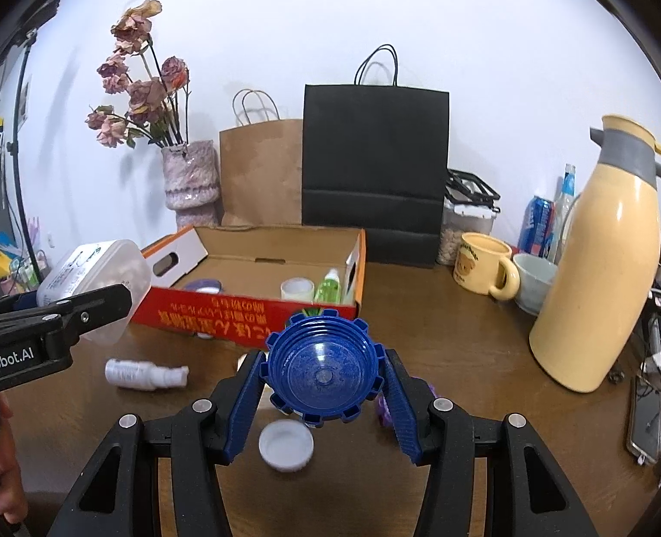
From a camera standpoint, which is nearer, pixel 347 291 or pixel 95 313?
pixel 95 313

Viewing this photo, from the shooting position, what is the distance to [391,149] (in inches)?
15.90

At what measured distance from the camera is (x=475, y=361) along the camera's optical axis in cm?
25.4

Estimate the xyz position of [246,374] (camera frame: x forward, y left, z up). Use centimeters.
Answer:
(9.1, 3.2, -4.0)

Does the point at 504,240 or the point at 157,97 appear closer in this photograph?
the point at 157,97

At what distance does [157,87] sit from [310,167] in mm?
346

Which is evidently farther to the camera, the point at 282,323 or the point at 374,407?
the point at 282,323

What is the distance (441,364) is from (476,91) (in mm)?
533

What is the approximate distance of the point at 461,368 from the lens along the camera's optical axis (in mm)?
247

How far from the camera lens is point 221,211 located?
603 millimetres

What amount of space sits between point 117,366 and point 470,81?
0.737 m

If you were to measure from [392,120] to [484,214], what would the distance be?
0.748 feet

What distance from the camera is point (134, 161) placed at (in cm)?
59.9

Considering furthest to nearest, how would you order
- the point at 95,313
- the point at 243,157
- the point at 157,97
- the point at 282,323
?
1. the point at 243,157
2. the point at 157,97
3. the point at 282,323
4. the point at 95,313

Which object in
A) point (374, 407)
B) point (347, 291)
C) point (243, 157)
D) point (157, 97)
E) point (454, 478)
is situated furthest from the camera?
point (243, 157)

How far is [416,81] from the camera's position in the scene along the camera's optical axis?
42.3 cm

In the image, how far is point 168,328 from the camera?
28.4 centimetres

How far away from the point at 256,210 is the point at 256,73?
1.080ft

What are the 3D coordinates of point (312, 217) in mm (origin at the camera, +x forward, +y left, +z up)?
(476, 33, 93)

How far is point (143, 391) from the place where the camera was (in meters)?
0.197

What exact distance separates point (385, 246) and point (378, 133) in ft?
0.663

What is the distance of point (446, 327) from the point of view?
12.27 inches

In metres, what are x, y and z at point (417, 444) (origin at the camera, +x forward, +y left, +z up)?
(0.061, -0.025, -0.050)
